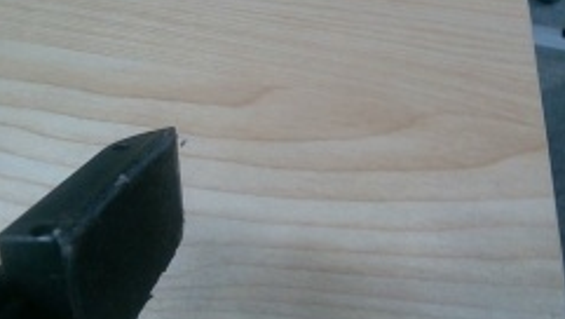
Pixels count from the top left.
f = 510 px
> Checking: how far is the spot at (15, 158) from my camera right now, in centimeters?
I'd estimate 16.0 cm.
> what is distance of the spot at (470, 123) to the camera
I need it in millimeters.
The spot at (470, 123) sits about 166 mm away.
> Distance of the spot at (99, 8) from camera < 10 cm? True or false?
false
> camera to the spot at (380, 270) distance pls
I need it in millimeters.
Its depth is about 132 mm.
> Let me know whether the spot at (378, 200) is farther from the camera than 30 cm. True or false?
false
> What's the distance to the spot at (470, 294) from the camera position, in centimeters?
12.7 cm from the camera.
